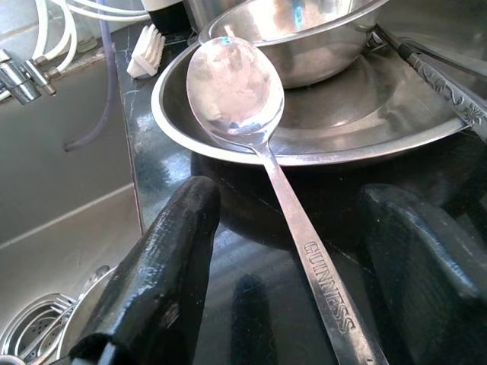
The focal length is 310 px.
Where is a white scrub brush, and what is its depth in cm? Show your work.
Position in the image: (148, 51)
Opposite edges: (135, 48), (160, 57)
Size in the image = sqrt((160 - 135)**2 + (57 - 48)**2) = 27 px
Physical size ~ 2.4 cm
Depth = focal length * physical size / size in the image = 310 * 2.4 / 27 = 27.6 cm
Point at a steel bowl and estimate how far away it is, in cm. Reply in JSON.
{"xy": [312, 39], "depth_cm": 15.5}
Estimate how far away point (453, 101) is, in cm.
11.4
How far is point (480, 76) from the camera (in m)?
0.127
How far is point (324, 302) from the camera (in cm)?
7.8
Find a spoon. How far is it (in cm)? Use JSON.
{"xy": [233, 87], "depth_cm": 13.7}
